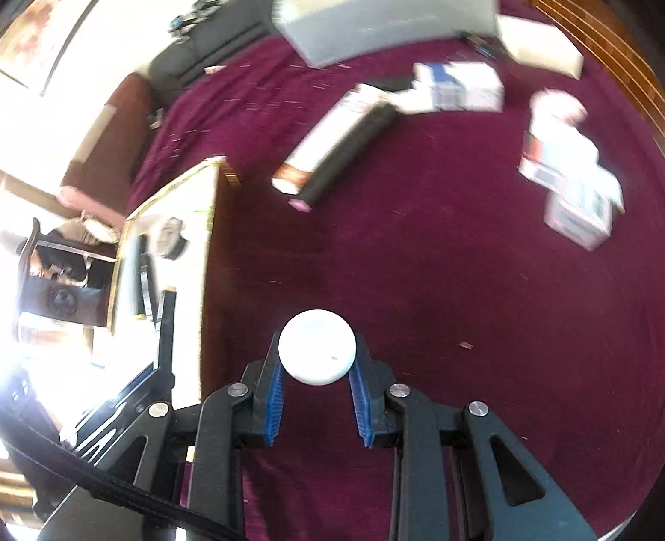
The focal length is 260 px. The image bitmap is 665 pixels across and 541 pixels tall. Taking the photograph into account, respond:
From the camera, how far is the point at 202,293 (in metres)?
0.217

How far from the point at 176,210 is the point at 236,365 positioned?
0.254 m

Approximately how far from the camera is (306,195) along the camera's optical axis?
0.746 ft

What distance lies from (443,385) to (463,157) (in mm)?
179

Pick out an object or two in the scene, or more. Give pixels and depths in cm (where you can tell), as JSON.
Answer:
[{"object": "dark marker", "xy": [343, 144], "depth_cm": 22.4}, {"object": "blue-white box", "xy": [458, 90], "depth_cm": 18.1}, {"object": "maroon tablecloth", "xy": [415, 272], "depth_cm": 18.4}, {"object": "tray", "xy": [202, 268]}, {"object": "small white bottle", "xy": [317, 353], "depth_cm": 9.6}]

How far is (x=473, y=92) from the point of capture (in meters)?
0.177

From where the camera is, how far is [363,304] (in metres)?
0.193

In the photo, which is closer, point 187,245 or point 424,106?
point 424,106

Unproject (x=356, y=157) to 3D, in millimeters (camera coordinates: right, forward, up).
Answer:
(24, 230, 106)

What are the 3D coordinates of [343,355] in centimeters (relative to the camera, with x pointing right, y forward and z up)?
(0.4, 9.6, -3.2)

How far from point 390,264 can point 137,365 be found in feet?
1.211

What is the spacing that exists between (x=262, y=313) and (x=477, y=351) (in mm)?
177

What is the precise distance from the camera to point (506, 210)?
0.165 m

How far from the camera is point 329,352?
0.097 metres

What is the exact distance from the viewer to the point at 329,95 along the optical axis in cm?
27.1

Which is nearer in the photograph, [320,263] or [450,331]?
[450,331]

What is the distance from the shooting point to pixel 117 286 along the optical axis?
304 mm

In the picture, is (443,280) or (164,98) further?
(164,98)
